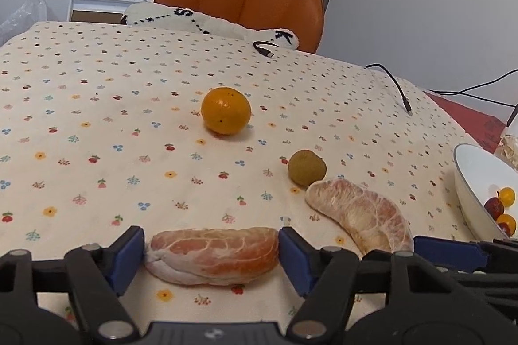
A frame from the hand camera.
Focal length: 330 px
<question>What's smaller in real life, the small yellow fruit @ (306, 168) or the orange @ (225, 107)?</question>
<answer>The small yellow fruit</answer>
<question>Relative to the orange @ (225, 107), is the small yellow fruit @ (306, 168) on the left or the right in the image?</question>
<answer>Right</answer>
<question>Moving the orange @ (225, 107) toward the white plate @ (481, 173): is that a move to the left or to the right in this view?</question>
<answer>Right</answer>
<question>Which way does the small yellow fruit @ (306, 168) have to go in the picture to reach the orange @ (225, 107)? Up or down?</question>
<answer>Up</answer>
